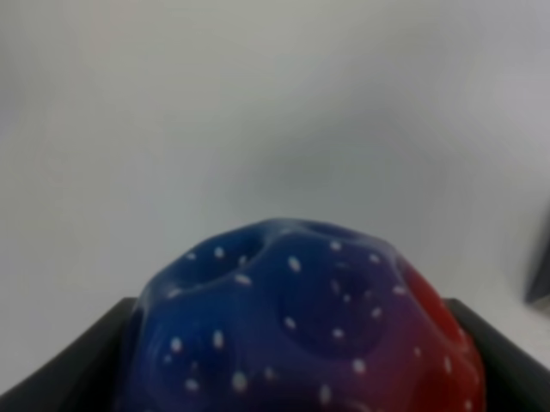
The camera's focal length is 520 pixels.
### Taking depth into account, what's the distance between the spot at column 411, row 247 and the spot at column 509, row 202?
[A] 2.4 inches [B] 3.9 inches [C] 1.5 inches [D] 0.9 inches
A

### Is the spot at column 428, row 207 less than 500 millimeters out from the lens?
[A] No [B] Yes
B

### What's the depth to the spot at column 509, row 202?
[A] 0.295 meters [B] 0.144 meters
A

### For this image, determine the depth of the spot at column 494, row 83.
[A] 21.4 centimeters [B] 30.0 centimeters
B

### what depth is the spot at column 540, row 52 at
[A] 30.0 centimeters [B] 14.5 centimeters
A

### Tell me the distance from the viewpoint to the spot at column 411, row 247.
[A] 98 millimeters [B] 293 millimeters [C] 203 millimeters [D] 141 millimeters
B

